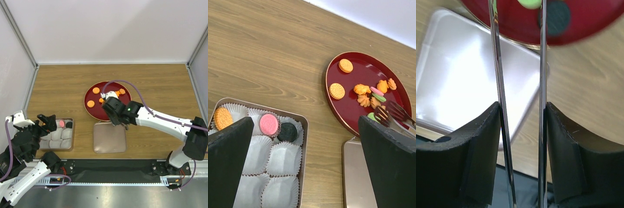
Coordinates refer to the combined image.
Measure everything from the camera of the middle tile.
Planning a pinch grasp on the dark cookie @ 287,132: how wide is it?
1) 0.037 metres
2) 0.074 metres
1)
